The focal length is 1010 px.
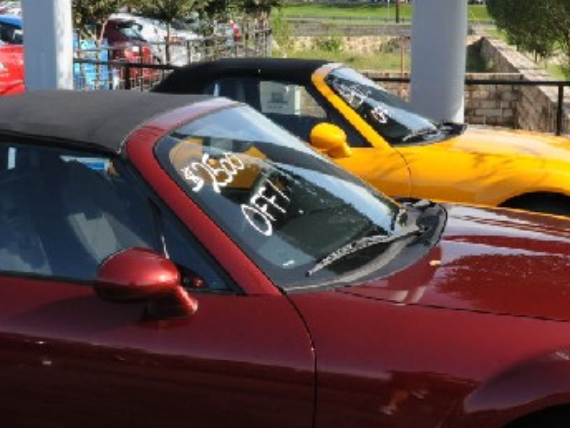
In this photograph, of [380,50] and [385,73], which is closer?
[385,73]

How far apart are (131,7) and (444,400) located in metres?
21.8

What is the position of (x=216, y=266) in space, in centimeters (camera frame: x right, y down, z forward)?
(-20, 15, 293)

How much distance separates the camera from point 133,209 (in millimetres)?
3087

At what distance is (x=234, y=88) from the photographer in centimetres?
673

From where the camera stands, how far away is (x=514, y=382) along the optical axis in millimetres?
2640

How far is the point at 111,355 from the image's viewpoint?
9.40 feet

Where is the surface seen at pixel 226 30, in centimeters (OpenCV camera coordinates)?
(-160, -502, 2796)

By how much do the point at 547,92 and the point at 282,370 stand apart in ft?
35.6

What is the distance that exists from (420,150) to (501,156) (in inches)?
19.8

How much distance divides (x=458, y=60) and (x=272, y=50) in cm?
2102

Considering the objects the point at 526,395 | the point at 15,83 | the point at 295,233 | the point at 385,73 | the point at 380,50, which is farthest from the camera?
the point at 380,50

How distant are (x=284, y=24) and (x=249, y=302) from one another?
33681 millimetres

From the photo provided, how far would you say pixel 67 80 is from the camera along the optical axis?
9.32 meters

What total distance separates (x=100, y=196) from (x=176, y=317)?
1.73ft

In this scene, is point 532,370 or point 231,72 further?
point 231,72

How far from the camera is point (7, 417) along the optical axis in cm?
298

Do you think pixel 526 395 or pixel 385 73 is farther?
pixel 385 73

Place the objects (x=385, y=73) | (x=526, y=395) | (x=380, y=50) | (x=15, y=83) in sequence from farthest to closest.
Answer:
1. (x=380, y=50)
2. (x=385, y=73)
3. (x=15, y=83)
4. (x=526, y=395)

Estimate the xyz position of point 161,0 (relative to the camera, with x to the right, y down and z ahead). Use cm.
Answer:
(-288, -498, 2395)

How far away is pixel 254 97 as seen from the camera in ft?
21.9

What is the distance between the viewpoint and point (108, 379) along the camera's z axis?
287 cm

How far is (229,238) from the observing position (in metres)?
2.97
